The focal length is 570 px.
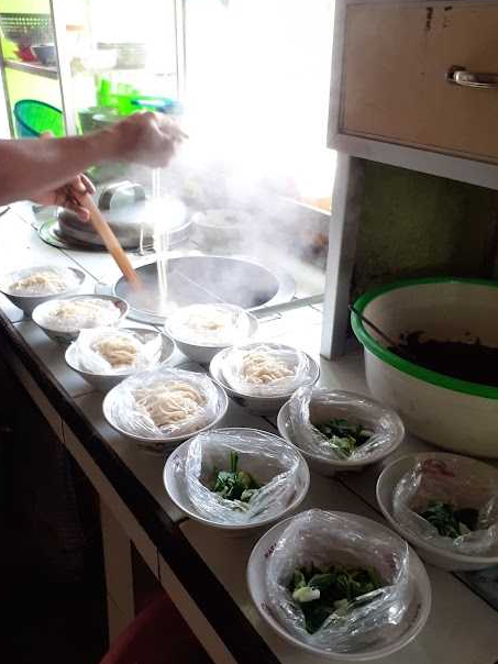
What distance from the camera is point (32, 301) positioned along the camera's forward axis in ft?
4.60

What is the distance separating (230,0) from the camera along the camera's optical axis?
2.26 m

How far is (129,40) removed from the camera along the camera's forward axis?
2.85m

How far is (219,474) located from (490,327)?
675 millimetres

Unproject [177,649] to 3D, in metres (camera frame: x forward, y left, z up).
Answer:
(1.20, 0.15, -0.66)

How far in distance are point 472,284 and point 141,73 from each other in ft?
7.29

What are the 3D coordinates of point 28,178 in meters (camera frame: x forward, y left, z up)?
(1.20, 0.47, 0.33)

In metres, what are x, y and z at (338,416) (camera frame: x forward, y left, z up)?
(1.02, -0.16, -0.15)

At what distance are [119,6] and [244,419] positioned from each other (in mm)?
2671

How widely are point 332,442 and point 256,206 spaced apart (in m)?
1.33

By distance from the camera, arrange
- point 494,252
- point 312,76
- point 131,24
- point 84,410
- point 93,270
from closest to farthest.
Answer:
1. point 84,410
2. point 494,252
3. point 93,270
4. point 312,76
5. point 131,24

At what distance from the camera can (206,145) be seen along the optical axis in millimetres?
2222

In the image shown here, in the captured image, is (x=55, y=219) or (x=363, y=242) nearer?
(x=363, y=242)

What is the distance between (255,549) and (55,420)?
67 cm

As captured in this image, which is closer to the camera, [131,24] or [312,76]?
[312,76]

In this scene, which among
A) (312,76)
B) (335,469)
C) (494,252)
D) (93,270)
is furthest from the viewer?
(312,76)

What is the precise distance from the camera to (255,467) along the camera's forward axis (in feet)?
3.01

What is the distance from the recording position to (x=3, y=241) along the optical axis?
1987 mm

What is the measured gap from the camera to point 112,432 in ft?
3.44

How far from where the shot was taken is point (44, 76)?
2732mm

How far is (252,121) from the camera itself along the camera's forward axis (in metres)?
2.34

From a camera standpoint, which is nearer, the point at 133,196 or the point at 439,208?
the point at 439,208

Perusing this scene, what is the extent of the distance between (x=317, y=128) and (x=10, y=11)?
219 centimetres
